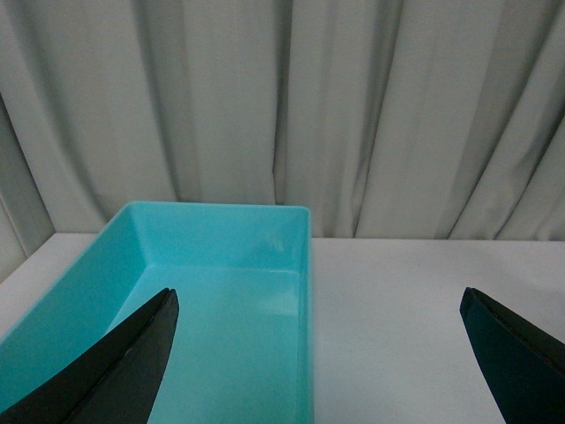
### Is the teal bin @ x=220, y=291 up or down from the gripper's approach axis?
down

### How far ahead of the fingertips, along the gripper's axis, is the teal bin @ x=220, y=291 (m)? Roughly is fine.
0.27 meters

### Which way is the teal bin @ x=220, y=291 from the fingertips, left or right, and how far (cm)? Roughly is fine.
9 centimeters left

